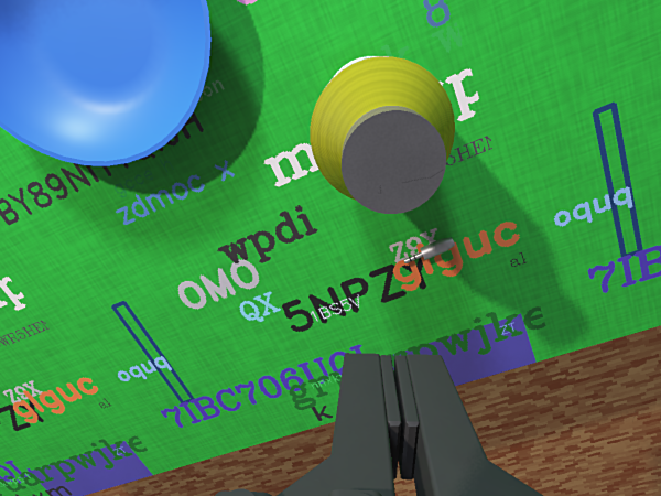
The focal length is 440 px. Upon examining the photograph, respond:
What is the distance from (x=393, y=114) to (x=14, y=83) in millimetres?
267

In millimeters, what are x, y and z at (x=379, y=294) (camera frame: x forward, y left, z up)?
(335, -37, -36)

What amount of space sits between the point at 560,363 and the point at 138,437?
1276 millimetres

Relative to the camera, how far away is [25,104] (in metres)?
0.271

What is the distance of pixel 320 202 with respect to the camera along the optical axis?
307 millimetres

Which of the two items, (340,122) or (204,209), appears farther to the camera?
(204,209)

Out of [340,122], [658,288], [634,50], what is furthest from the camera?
[658,288]

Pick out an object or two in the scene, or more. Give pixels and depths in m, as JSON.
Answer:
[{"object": "bottle", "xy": [387, 139], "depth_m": 0.124}, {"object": "bowl", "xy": [89, 66], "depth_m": 0.273}, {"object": "plug", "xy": [432, 249], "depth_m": 0.308}]

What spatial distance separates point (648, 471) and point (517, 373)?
63.5 centimetres

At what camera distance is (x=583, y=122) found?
0.280 m

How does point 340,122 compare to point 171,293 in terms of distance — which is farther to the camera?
point 171,293

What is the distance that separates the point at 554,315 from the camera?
0.336 m

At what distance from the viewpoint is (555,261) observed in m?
0.318

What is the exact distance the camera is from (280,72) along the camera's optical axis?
0.900 feet

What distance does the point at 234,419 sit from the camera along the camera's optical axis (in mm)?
392

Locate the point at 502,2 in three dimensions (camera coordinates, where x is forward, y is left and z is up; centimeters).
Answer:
(25.5, -9.9, 14.1)

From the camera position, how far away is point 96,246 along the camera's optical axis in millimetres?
328

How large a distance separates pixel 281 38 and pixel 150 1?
3.11 inches
